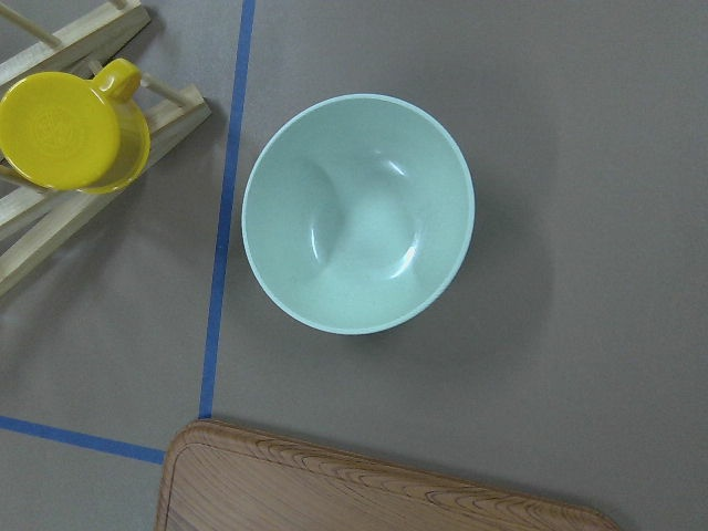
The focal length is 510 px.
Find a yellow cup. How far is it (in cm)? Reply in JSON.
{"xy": [74, 133], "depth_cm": 29.6}
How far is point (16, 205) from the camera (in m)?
0.36
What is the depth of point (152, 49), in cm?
40.6
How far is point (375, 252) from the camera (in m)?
0.34
